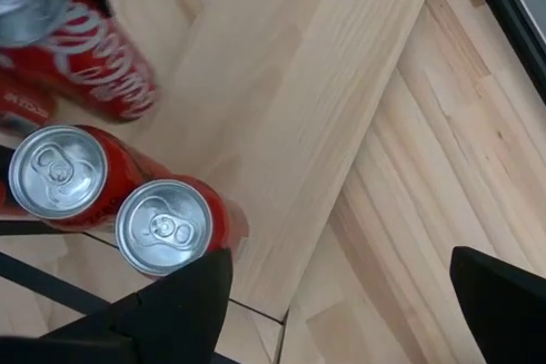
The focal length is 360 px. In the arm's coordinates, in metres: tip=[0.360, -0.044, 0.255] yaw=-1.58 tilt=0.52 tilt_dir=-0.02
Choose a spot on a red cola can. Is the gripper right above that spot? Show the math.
Red cola can: at (179, 223)
Going straight down, the gripper lands at: (320, 258)
Gap right in the image ≈ -0.084 m
Gap up in the image ≈ 0.018 m
Image right, in the arm's axes = (cos(yaw), sin(yaw)) = (cos(-1.58), sin(-1.58)) = (-0.009, -1.000)
Image up, in the arm's axes = (-sin(yaw), cos(yaw)) = (1.000, -0.009)
Move = gap right × image right + gap up × image up = -0.084 × (-0.009, -1.000) + 0.018 × (1.000, -0.009) = (0.019, 0.084) m
Target = tip + move = (0.360, -0.044) + (0.019, 0.084) = (0.379, 0.040) m
Distance to move = √(0.019² + 0.084²) = 0.086 m
Lined up (within 0.02 m)? 0.086 ≥ 0.02, so no
